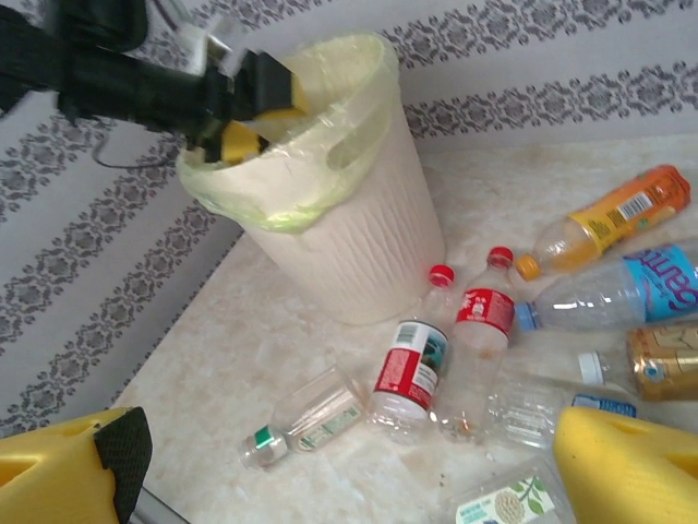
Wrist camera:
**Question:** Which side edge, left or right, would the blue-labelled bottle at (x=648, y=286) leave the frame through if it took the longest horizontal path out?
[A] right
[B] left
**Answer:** [B] left

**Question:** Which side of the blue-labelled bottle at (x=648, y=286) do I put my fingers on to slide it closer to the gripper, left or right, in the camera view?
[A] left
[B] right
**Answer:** [B] right

